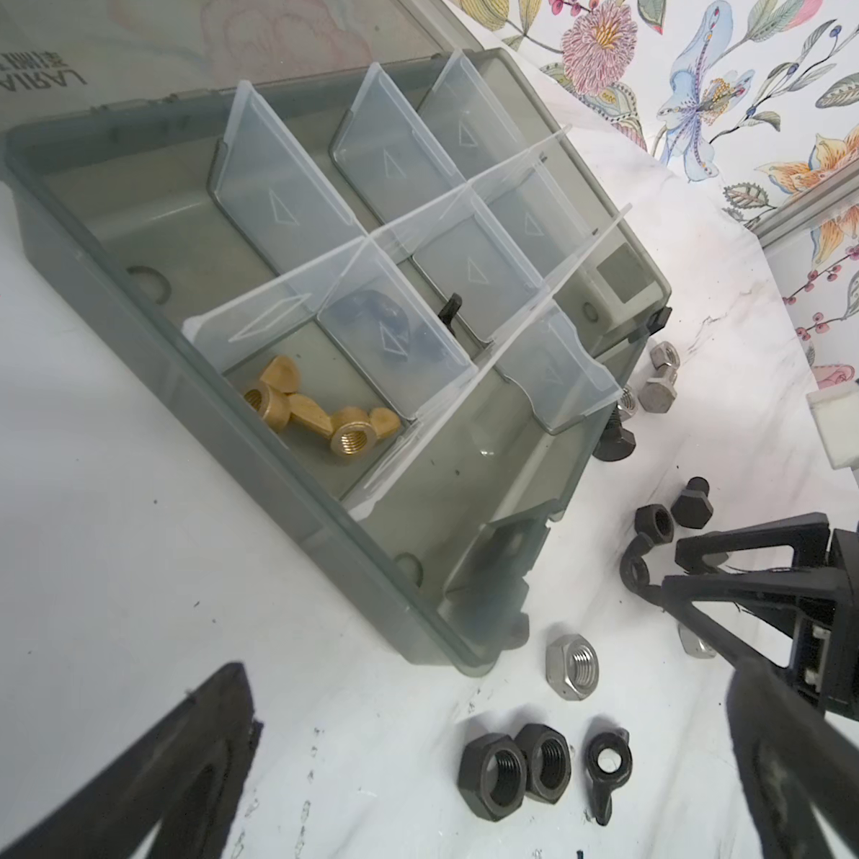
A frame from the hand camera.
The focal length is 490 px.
**Tell me how far into the scene the silver nut seen at [573, 668] sits, measured from the camera.**
229 mm

**Operator check: the silver nut seen at [573, 668] left or right of TCP?**
right

